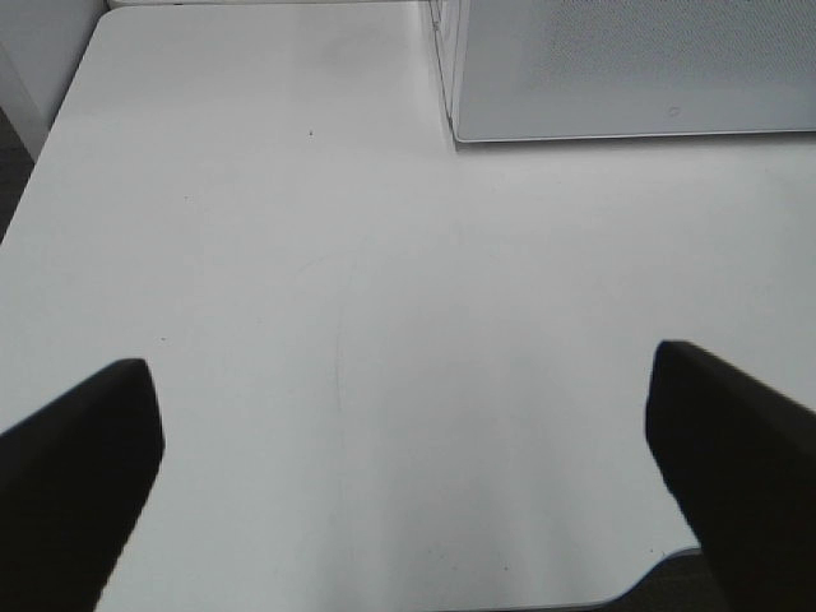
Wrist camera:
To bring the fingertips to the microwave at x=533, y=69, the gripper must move 103 mm to the right, 50 mm up and 404 mm forward.
